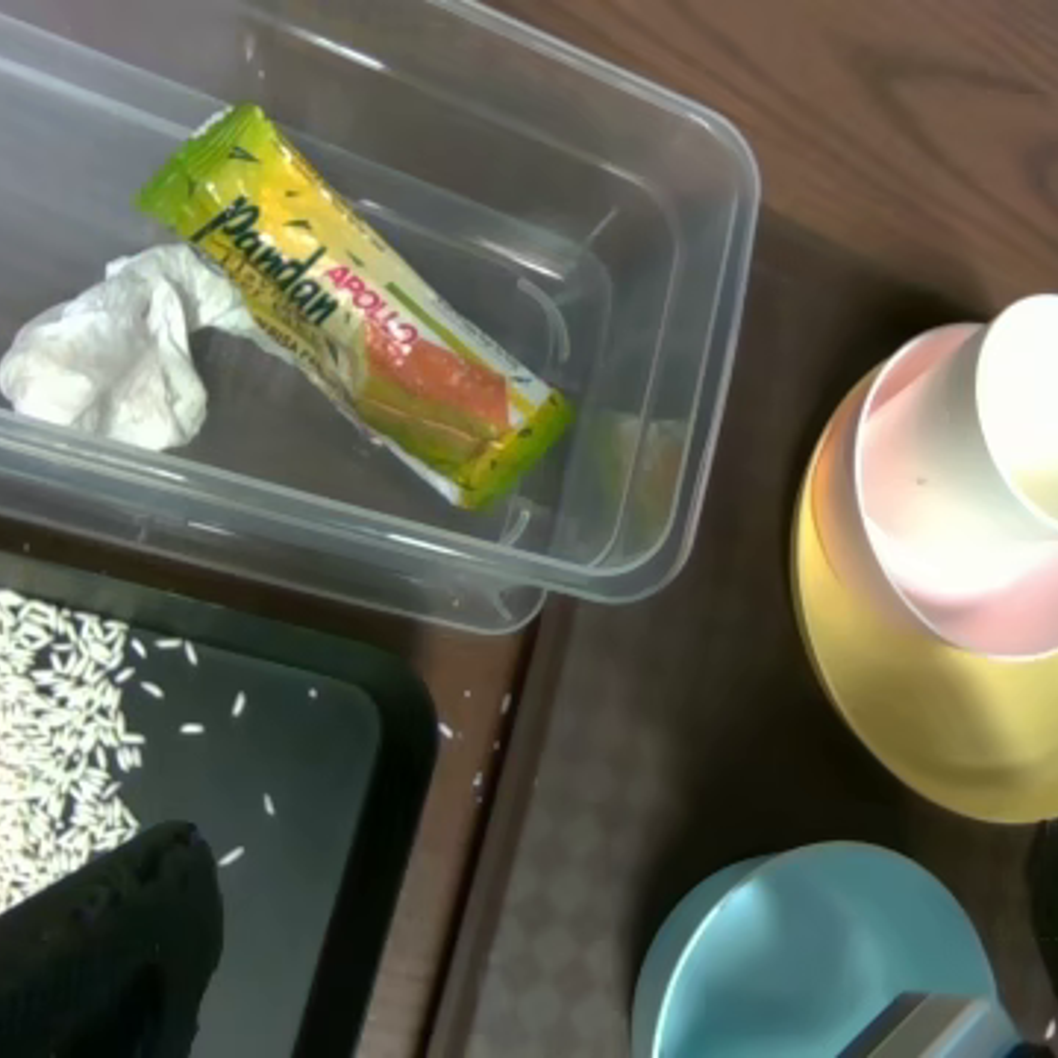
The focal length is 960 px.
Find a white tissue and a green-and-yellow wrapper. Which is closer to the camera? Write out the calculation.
White tissue: pixel (98, 377), depth ≈ 24.8 cm
Green-and-yellow wrapper: pixel (418, 377), depth ≈ 29.8 cm
Depths: 24.8 < 29.8
Closer: white tissue
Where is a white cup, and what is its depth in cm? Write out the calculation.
Location: (1018, 439)
Edge pixels: (1003, 312), (1020, 538)
Apparent size = √((1020 − 1003)² + (538 − 312)²) = 227 px
Actual size ≈ 6.9 cm
Depth = focal length × actual size ÷ apparent size = 960 × 6.9 ÷ 227 = 29.2 cm
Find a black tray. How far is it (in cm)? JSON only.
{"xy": [327, 747], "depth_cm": 28.8}
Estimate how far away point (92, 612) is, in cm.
27.0
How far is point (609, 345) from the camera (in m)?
0.322
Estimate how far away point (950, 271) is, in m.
0.411
